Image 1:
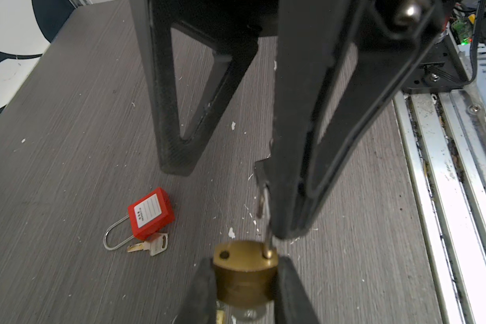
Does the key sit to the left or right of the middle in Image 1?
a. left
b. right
a
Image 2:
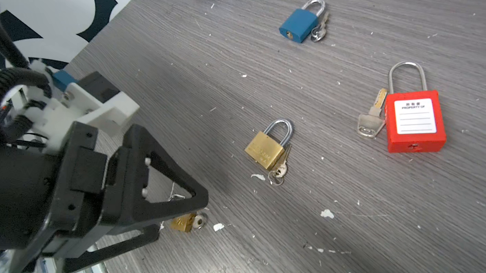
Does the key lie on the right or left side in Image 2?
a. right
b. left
a
